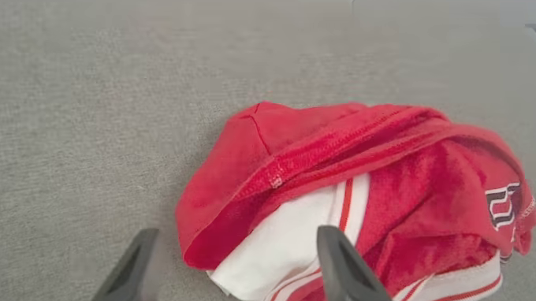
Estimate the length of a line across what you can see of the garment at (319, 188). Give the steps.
Real size ≈ 17.7 cm
Opposite edges: (222, 131), (494, 291)
Size in pixels = sqrt((494 - 222)^2 + (291 - 131)^2) = 316 px
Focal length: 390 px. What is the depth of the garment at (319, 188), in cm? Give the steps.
Depth = focal length * real size / size in pixels = 390 * 17.7 / 316 = 21.8 cm
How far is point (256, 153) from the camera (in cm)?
22.9
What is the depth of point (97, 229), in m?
0.230
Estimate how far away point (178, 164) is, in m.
0.264
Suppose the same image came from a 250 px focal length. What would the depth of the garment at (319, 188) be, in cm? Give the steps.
Depth = focal length * real size / size in pixels = 250 * 17.7 / 316 = 14.0 cm
